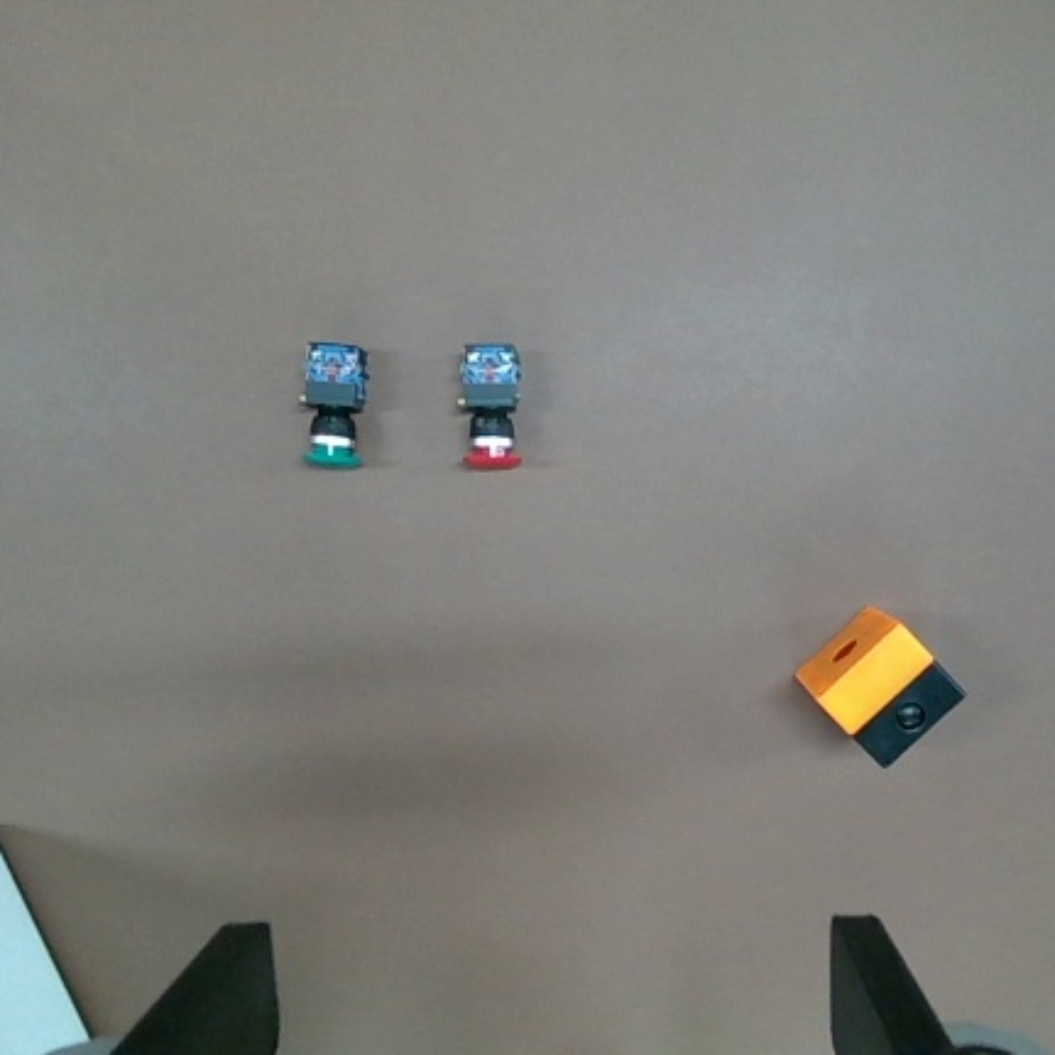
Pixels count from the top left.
i wonder if the orange-capped switch is wider than 50 millimeters Yes
